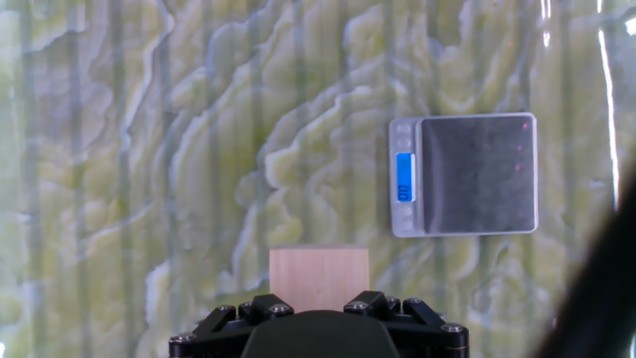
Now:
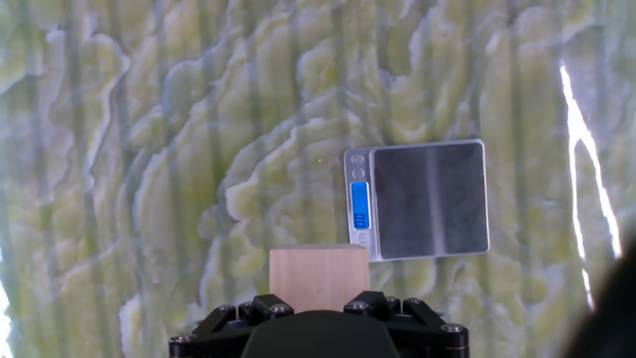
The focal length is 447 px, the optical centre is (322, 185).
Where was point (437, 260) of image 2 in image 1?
[481, 238]
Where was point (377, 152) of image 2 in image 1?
[424, 122]
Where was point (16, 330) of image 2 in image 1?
[35, 293]
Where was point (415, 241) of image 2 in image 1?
[460, 217]
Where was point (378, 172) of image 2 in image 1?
[425, 143]
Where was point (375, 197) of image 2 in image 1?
[420, 169]
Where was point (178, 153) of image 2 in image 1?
[219, 117]
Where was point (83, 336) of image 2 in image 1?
[109, 303]
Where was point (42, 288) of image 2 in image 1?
[69, 251]
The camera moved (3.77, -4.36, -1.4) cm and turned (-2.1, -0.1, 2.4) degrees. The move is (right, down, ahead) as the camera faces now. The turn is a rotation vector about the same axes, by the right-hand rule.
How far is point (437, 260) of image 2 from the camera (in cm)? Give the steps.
Match in image 1: (481, 238)
Lens distortion: small
Without the rotation = (481, 238) rotated by (2.1, 0.1, -2.4) degrees = (483, 215)
Disparity in x = 483 − 437 = 46 px
Pixels from centre = 483 − 322 = 161 px
Depth = (focal length × move right − pixels from centre × move ahead) / disparity = (447 × 3.77 − 161 × (-1.4)) / 46 = (1685.19 − (-225.4)) / 46 = 1910.59 / 46 = 41.5 cm
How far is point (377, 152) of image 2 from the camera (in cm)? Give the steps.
Match in image 1: (424, 122)
Lens distortion: small
Without the rotation = (424, 122) rotated by (2.1, 0.1, -2.4) degrees = (422, 101)
Disparity in y = 101 − 152 = -51 px
Pixels from centre = 101 − 185 = -84 px
Depth = (focal length × move down − pixels from centre × move ahead) / disparity = (447 × (-4.36) − (-84) × (-1.4)) / (-51) = (-1948.92 − 117.6) / (-51) = -2066.52 / (-51) = 40.5 cm
